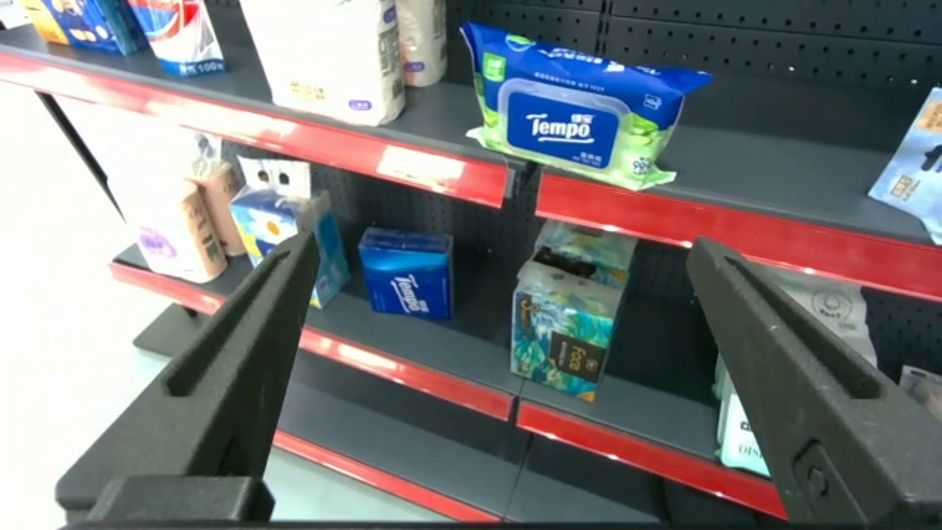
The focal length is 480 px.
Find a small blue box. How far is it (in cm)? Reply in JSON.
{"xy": [405, 273], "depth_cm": 80.1}
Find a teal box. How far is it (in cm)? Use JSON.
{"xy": [568, 315], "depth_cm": 61.7}
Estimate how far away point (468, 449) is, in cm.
113.0
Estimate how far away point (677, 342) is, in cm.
81.2
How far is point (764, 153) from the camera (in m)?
0.463
